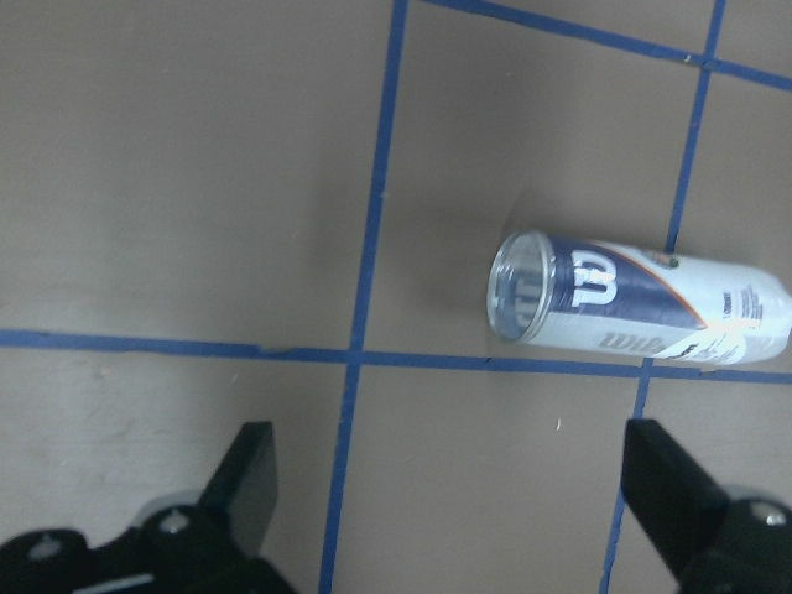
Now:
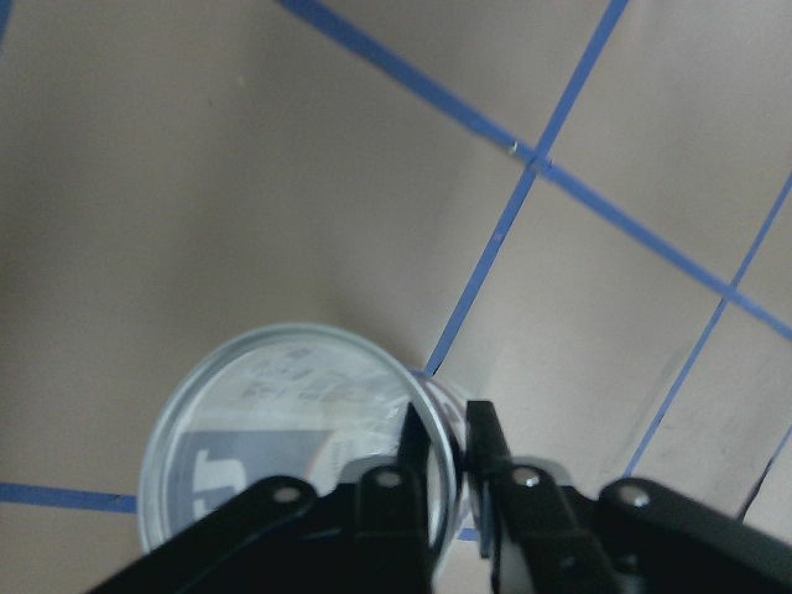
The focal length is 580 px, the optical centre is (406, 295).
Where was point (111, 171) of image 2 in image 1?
[454, 147]
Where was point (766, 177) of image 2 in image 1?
out of view
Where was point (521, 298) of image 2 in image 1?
[728, 168]
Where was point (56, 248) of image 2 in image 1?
[436, 199]
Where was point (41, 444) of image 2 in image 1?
[448, 324]
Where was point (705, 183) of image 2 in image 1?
out of view
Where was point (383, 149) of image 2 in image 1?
[598, 88]
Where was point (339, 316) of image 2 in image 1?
[599, 209]
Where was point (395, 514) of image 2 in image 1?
on the gripper
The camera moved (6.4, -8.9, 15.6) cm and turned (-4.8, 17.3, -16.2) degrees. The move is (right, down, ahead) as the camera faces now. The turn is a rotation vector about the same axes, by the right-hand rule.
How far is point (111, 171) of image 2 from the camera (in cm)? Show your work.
In image 1: (454, 147)
Lens distortion: small
With the camera's turn undone = (454, 147) rotated by (4.8, -17.3, 16.2) degrees = (327, 87)
Disparity in x = 327 − 111 = 216 px
Pixels from centre = 327 − 406 = -79 px
Depth = (focal length × move right − pixels from centre × move ahead) / disparity = (580 × 6.4 − (-79) × 15.6) / 216 = (3712 − (-1232.4)) / 216 = 4944.4 / 216 = 22.9 cm
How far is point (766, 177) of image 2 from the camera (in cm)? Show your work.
In image 1: out of view, so can't triangulate
Depth ≈ 42.8 cm
